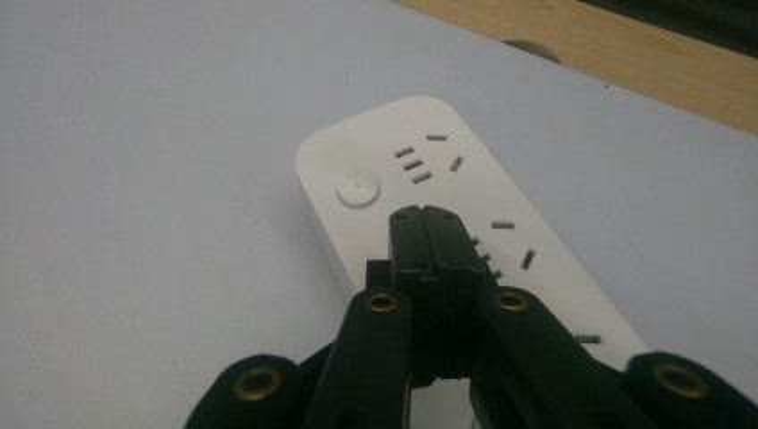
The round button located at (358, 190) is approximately 1.4 centimetres in width.
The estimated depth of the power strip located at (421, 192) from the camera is 13.4 centimetres.
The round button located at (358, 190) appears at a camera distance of 13.2 centimetres.
